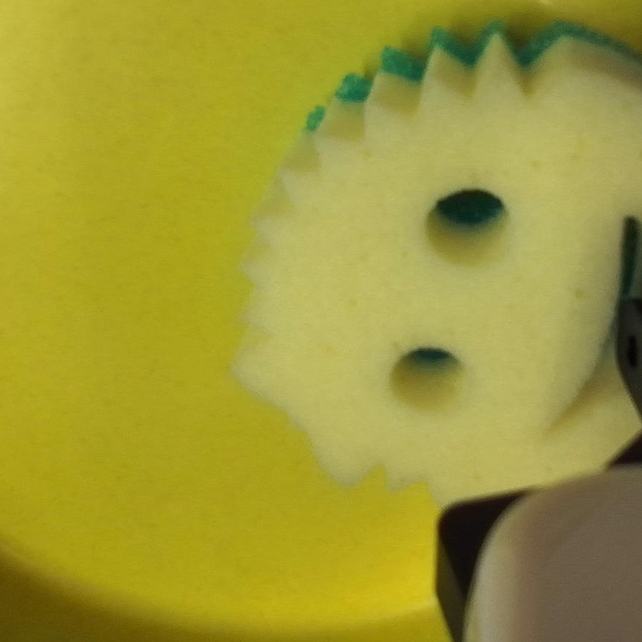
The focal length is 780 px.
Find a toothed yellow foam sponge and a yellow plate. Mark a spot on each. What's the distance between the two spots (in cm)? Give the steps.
Toothed yellow foam sponge: pixel (473, 166), depth ≈ 13.7 cm
Yellow plate: pixel (11, 85), depth ≈ 16.6 cm
Difference in the image plane ≈ 9.8 cm
Depth difference = 16.6 - 13.7 = 2.9 cm
Total distance = sqrt(difference in the image plane^2 + depth difference^2) = sqrt(9.8^2 + 2.9^2) = 10.2 cm
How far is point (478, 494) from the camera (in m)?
0.167
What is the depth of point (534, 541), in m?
0.073
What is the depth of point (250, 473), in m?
0.225
